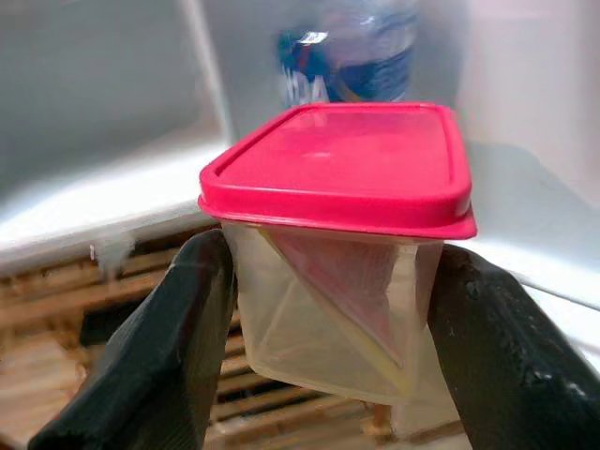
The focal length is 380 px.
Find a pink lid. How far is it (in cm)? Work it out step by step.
Position in the image: (363, 168)
Endpoints: (221, 156), (468, 173)
Span in pixels = sqrt((468 - 221)^2 + (173 - 156)^2) = 248 px
True span: about 5.7 cm
Depth = focal length * true span / span in pixels = 380 * 5.7 / 248 = 8.7 cm
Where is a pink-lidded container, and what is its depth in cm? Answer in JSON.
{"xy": [338, 202], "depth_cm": 7.2}
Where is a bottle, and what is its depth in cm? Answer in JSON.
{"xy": [359, 60], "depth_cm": 16.7}
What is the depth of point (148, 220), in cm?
38.2
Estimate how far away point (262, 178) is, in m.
0.081
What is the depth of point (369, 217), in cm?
7.1
